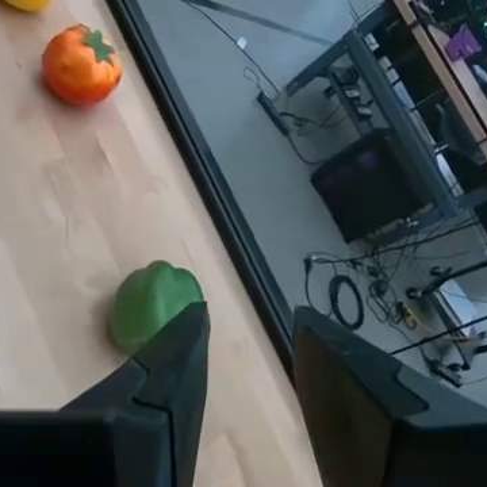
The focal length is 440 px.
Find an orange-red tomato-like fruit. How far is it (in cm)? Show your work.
Position in the image: (83, 69)
Edge pixels: (54, 92), (106, 41)
Size in the image = √((106 - 54)² + (92 - 41)²) = 73 px
True size ≈ 7.7 cm
Distance = focal length · true size / size in the image = 440 · 7.7 / 73 = 46.4 cm
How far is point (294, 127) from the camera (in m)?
2.72
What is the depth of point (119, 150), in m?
0.50
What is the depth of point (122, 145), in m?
0.51
